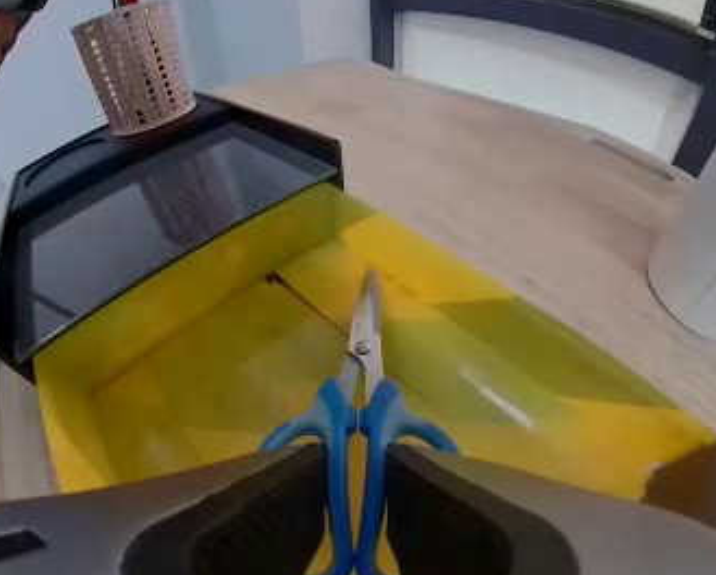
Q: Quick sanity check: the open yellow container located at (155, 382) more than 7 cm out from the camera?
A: yes
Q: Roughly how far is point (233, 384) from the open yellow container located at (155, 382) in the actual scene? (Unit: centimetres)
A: 4.6
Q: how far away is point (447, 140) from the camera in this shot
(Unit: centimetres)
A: 35.8
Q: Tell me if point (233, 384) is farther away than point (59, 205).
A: no
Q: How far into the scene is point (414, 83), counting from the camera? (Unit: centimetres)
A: 52.8
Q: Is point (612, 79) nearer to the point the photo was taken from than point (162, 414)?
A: no
